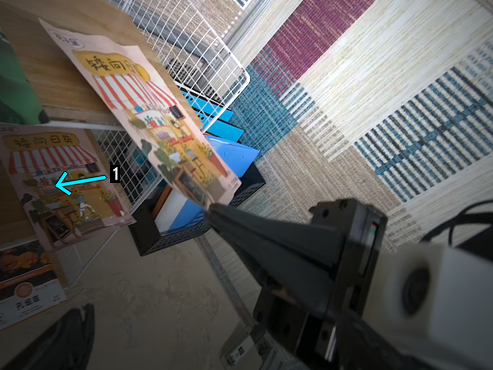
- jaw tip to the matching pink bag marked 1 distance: 28.5 centimetres
